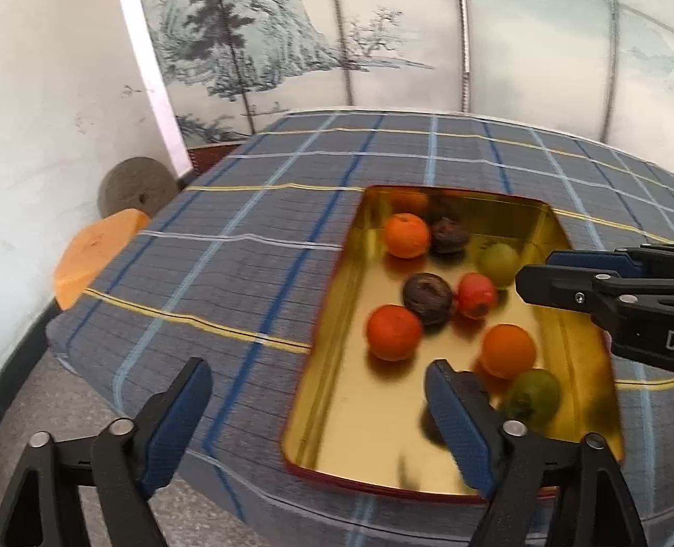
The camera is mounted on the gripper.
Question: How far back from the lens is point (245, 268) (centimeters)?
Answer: About 28.9 centimeters.

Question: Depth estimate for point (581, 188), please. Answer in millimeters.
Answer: The camera is 343 millimeters from point (581, 188).

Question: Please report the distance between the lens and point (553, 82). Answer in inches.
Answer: Roughly 26.0 inches from the viewpoint.

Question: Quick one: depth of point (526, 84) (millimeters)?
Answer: I'd say 706 millimeters.

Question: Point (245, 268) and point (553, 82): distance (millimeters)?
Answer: ~1007 millimeters

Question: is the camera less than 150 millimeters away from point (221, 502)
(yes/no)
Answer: no

